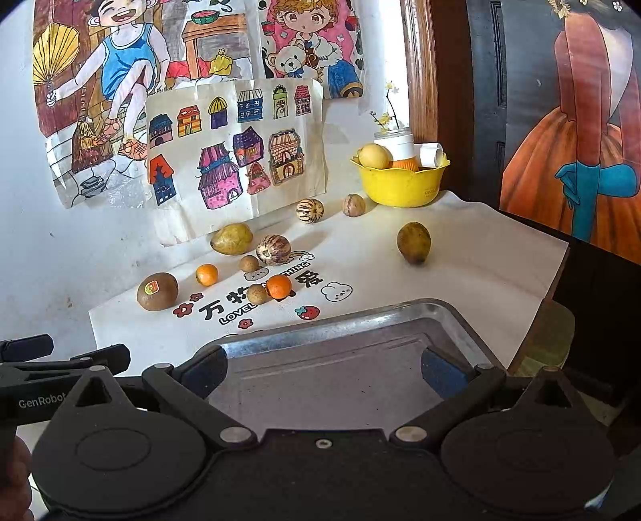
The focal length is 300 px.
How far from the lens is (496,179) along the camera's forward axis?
0.74 metres

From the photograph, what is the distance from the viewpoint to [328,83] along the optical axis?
533 mm

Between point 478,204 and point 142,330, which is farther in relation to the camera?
point 478,204

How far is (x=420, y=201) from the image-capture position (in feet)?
1.90

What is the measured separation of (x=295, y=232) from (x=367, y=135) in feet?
1.02

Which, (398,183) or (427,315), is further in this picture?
(398,183)

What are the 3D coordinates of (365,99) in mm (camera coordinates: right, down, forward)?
(99, -412, 608)

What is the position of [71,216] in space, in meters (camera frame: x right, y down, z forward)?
(-0.390, -0.094, 0.336)

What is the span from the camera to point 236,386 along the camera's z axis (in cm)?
28.5

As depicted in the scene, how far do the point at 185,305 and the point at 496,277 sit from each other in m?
0.45

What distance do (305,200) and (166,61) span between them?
0.37m

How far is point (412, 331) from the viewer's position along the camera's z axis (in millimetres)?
323

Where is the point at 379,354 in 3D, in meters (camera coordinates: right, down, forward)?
(0.059, 0.081, 0.303)

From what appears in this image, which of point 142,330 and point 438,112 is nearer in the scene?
point 142,330

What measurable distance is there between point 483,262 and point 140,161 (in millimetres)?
561

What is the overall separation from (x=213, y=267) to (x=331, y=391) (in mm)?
266

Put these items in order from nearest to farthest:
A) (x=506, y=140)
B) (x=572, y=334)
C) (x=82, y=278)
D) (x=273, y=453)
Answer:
(x=273, y=453), (x=82, y=278), (x=572, y=334), (x=506, y=140)

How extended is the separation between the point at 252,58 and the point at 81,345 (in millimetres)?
603

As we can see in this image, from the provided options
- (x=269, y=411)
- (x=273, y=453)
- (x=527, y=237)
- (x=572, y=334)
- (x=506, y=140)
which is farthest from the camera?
(x=506, y=140)

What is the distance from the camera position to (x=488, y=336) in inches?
11.87

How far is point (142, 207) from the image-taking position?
41.7 centimetres

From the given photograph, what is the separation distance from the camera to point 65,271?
35.7cm

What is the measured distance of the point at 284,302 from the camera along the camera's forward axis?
0.39 meters
